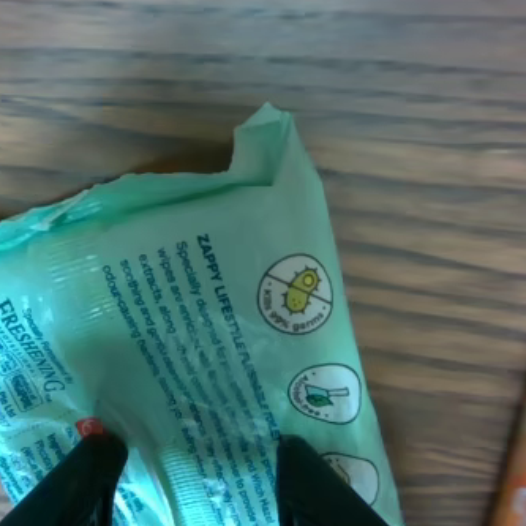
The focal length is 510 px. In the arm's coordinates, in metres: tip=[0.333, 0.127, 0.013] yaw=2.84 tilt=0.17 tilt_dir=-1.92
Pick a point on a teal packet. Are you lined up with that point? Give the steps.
Teal packet: pixel (131, 315)
Going straight down, the gripper lands at: (198, 457)
Offset right in the picture ~ -0.012 m
Offset up in the picture ~ 0.028 m
Picture right, in the arm's axes = (cos(yaw), sin(yaw)) = (cos(2.84), sin(2.84)) = (-0.955, 0.297)
Picture up, in the arm's axes = (-sin(yaw), cos(yaw)) = (-0.297, -0.955)
Move = offset right * picture right + offset up * picture up = -0.012 * (-0.955, 0.297) + 0.028 * (-0.297, -0.955) = (0.003, -0.030) m
Target = tip + move = (0.333, 0.127) + (0.003, -0.030) = (0.336, 0.097) m
Length of the move = sqrt(0.003**2 + (-0.030)**2) = 0.030 m
Lined up (within 0.02 m)? 0.030 >= 0.02, so no
